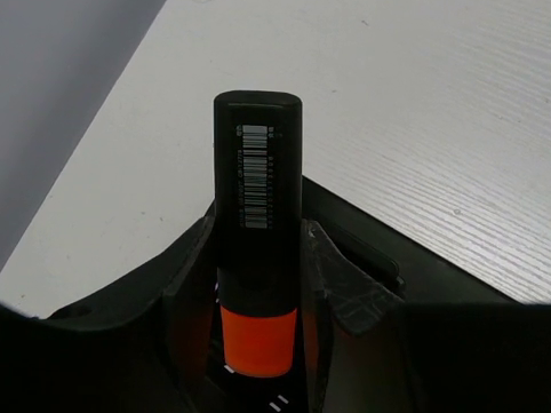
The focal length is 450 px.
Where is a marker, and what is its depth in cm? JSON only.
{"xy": [256, 122], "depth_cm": 12.6}
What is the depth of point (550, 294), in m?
0.264
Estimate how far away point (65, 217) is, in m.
0.379
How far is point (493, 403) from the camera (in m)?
0.030
